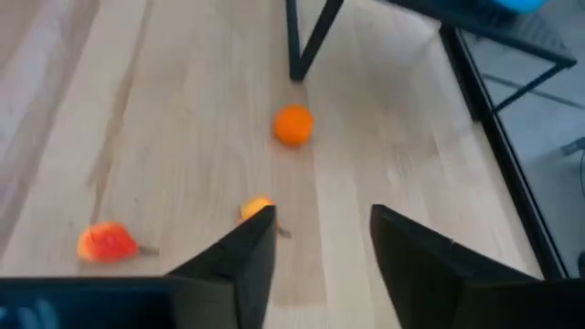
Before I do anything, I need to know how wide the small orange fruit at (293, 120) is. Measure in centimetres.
4.1
